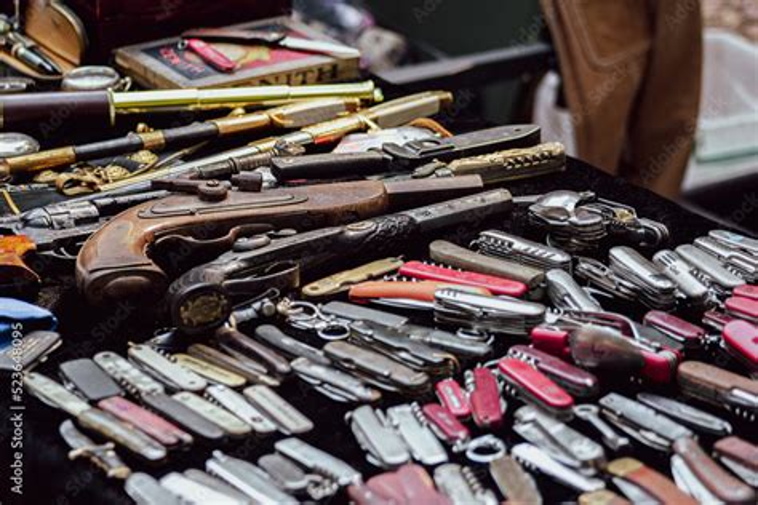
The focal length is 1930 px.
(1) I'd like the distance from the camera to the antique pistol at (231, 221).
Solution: 1.56 meters
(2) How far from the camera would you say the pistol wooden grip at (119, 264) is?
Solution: 1.48 meters
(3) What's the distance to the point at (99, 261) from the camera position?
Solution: 1.48 meters
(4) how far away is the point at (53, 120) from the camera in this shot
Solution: 1.80 meters
